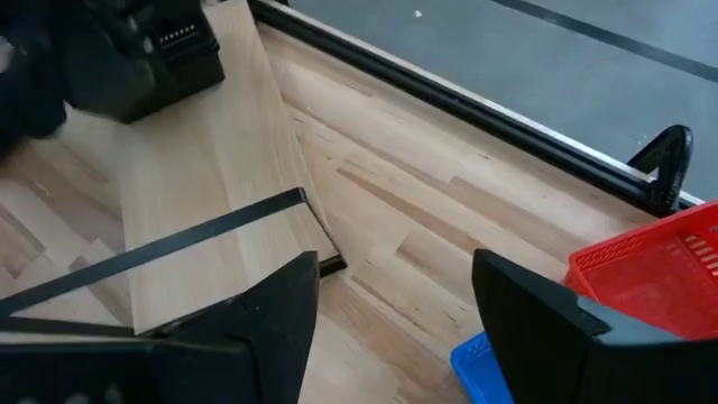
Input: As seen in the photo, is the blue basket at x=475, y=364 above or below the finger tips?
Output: below
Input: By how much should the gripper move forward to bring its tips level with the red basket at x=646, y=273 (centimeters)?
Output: 21.0 centimeters
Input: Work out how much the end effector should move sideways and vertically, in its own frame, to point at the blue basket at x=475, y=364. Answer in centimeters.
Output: right 8.7 centimeters, down 19.8 centimeters
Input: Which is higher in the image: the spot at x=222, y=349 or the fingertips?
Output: the fingertips
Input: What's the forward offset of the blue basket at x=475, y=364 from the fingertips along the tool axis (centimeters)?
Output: 16.2 centimeters
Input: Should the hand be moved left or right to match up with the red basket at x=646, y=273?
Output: right
